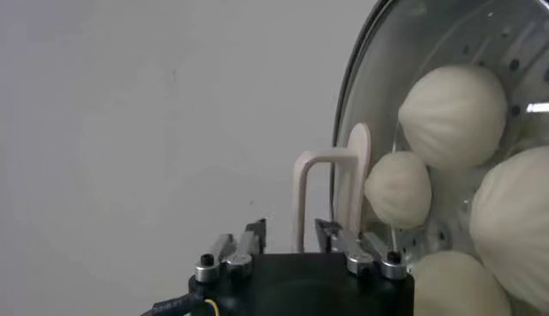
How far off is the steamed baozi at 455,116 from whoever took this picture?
18.3 cm

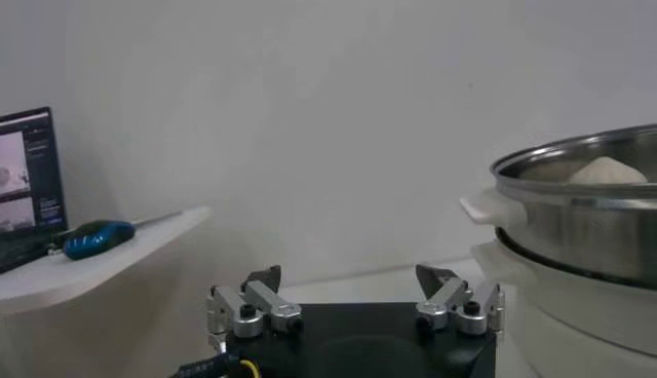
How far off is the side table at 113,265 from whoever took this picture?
37.5 cm

